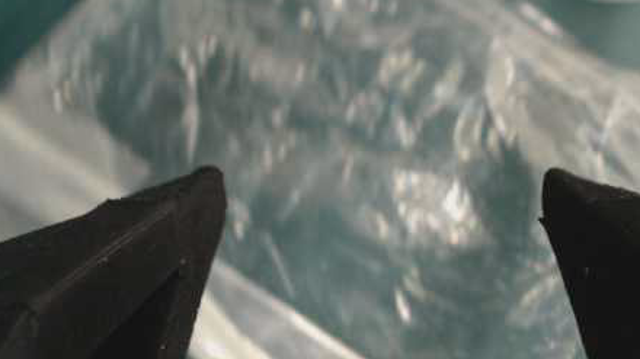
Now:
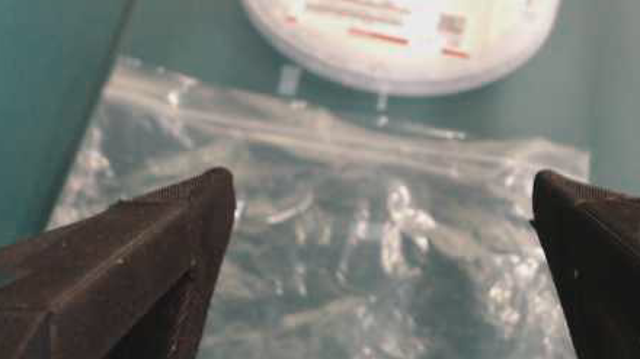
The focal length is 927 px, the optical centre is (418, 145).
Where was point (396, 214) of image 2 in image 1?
[489, 90]
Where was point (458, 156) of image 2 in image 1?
[565, 60]
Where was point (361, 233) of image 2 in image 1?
[446, 95]
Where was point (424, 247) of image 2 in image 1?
[502, 137]
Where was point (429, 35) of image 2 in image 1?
out of view
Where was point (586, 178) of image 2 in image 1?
out of view
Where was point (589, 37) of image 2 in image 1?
out of view
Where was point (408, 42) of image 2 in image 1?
out of view
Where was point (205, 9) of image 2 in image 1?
out of view
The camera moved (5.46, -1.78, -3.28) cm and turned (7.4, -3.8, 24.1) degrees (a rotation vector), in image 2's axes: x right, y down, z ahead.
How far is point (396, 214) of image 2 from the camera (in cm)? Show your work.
In image 1: (489, 90)
Lens distortion: small
Without the rotation = (489, 90) rotated by (-7.4, 3.8, -24.1) degrees = (545, 169)
Shift in x = 545 - 396 = 149 px
Pixels from centre = 545 - 418 = 127 px
Depth = (focal length · move right - pixels from centre · move ahead) / shift = (927 · 5.46 - 127 · (-3.28)) / 149 = (5061.42 - (-416.56)) / 149 = 5477.98 / 149 = 36.8 cm
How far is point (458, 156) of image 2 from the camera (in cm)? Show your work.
In image 1: (565, 60)
Lens distortion: small
Without the rotation = (565, 60) rotated by (-7.4, 3.8, -24.1) degrees = (603, 111)
Shift in x = 603 - 458 = 145 px
Pixels from centre = 603 - 418 = 185 px
Depth = (focal length · move right - pixels from centre · move ahead) / shift = (927 · 5.46 - 185 · (-3.28)) / 145 = (5061.42 - (-606.8)) / 145 = 5668.22 / 145 = 39.1 cm
